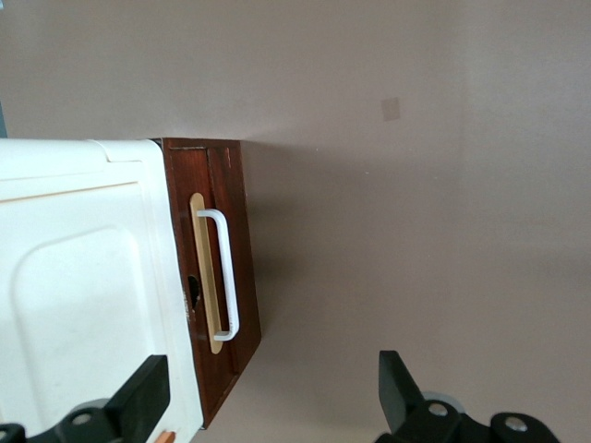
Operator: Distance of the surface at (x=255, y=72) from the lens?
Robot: 52.8cm
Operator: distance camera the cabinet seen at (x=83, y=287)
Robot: 26.8cm
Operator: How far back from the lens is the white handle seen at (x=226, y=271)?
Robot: 43.0cm
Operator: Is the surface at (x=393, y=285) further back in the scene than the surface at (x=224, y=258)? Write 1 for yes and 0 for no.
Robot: 1
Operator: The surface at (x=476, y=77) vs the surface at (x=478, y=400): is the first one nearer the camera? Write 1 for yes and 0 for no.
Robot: 1
